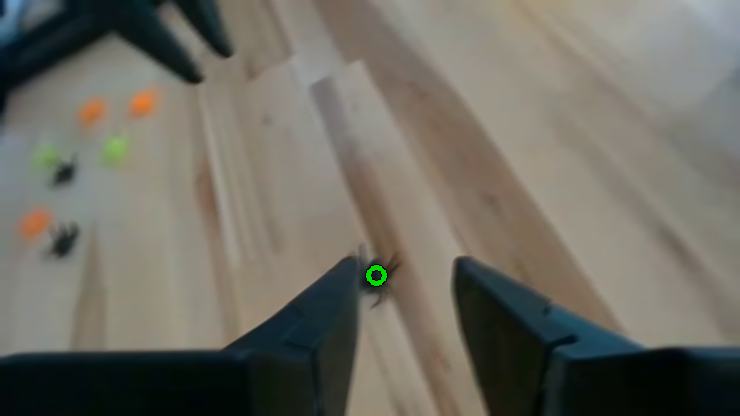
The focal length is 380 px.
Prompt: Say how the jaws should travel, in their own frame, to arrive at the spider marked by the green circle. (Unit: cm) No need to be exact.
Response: 1 centimetre to the left, 5 centimetres down, 8 centimetres forward

